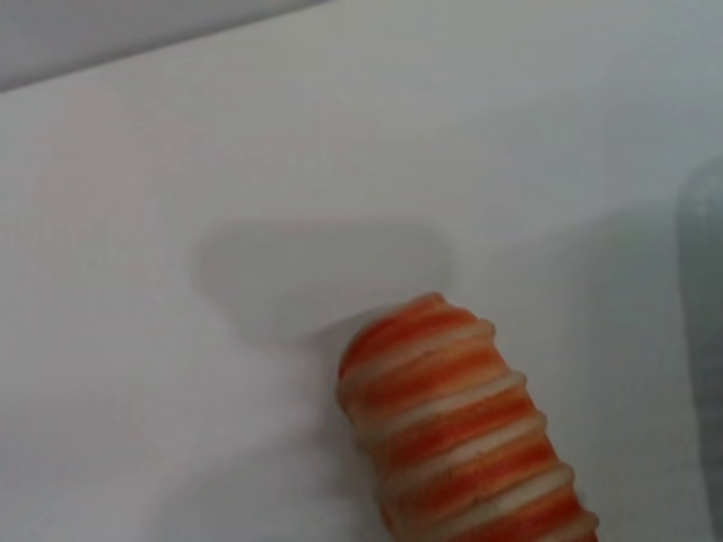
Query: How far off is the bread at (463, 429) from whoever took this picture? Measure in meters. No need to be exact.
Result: 0.21
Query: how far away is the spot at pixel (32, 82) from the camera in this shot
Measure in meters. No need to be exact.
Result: 0.32
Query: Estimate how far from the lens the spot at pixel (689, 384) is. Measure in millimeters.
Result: 261
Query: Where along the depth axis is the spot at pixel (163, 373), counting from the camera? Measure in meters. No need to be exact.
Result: 0.27
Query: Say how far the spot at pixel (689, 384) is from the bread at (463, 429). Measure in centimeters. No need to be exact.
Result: 10
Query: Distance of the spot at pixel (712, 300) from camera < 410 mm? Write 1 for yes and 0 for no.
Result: 1
